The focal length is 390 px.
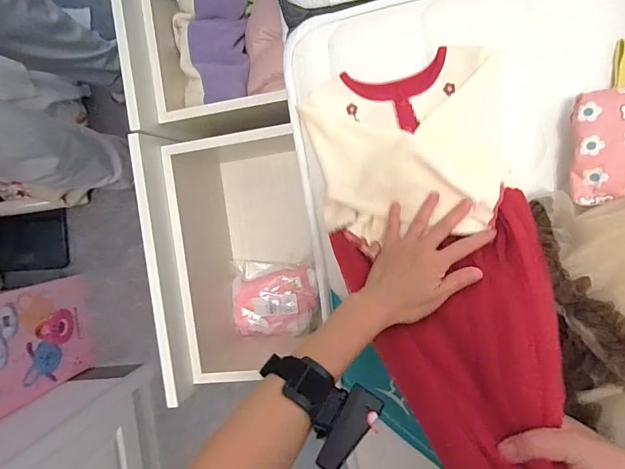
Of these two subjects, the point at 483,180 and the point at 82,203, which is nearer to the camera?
the point at 483,180

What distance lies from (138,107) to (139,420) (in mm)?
835

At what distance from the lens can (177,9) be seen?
2.520 ft

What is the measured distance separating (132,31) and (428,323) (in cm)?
68.7

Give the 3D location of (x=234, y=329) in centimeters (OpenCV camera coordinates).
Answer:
(-17.7, 21.2, 91.6)

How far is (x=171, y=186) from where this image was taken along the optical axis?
28.92 inches

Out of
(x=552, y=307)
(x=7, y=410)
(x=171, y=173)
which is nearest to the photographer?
(x=552, y=307)

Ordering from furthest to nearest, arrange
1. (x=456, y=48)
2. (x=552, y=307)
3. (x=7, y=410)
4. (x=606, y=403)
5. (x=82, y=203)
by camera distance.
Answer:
(x=82, y=203) → (x=7, y=410) → (x=456, y=48) → (x=606, y=403) → (x=552, y=307)

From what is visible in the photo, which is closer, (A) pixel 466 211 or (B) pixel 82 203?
(A) pixel 466 211

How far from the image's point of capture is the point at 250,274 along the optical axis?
92.3 centimetres

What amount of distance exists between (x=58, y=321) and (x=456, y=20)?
116.6cm

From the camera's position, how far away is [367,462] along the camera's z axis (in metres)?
0.543

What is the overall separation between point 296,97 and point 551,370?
0.423 m

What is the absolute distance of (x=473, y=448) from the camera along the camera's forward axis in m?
0.309

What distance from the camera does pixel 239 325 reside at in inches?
35.50

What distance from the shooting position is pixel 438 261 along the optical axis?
406 mm

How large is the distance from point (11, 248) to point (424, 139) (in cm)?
126.7

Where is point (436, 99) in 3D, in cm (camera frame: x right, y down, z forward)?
(15.6, -17.0, 46.9)

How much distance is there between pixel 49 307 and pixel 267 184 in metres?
0.665

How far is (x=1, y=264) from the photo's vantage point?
3.940ft

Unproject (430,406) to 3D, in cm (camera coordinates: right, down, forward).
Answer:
(10.1, 14.4, 33.8)

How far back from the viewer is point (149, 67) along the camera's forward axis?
705 mm

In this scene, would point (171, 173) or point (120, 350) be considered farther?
point (120, 350)
